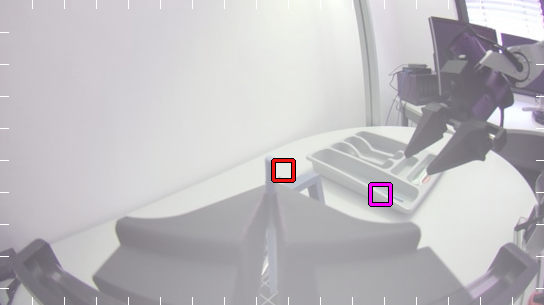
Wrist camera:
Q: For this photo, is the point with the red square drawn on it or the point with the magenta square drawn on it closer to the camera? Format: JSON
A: {"answer": "point with the magenta square drawn on it"}
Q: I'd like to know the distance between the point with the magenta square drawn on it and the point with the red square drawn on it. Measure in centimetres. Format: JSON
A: {"answer_cm": 34.3}
